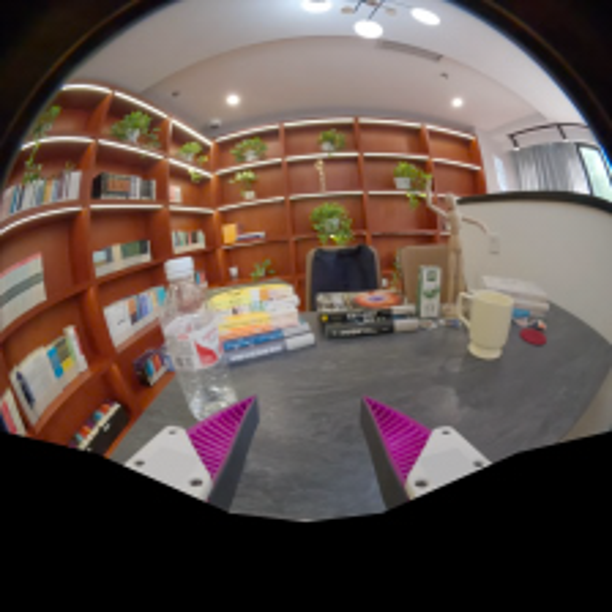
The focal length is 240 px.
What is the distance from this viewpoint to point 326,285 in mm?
1163

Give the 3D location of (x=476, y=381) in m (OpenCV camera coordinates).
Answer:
(0.274, 0.123, 0.298)

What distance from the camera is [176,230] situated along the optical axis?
1899 mm

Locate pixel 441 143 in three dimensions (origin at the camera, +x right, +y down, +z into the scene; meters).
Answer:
(1.617, -1.948, 2.006)

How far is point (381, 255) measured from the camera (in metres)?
2.49

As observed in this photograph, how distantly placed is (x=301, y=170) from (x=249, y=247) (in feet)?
3.39

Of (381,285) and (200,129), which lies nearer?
(381,285)

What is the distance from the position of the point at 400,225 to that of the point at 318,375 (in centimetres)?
244.6

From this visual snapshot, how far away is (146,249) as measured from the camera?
1.51m

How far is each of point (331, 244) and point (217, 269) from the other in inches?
51.60

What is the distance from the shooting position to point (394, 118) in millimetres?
1887

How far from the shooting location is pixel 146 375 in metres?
1.38

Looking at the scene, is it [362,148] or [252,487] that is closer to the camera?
[252,487]

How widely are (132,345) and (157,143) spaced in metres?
1.52

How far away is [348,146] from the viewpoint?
84.84 inches

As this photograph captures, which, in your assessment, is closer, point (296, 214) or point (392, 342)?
point (392, 342)

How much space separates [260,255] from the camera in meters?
2.62

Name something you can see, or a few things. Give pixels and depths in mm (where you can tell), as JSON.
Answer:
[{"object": "chair", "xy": [345, 269], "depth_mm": 1156}, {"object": "bookshelves", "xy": [124, 247], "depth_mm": 1271}, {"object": "grey table", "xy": [329, 411], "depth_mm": 304}, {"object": "pale pitcher", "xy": [487, 323], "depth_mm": 335}, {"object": "clear glass", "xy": [195, 362]}]
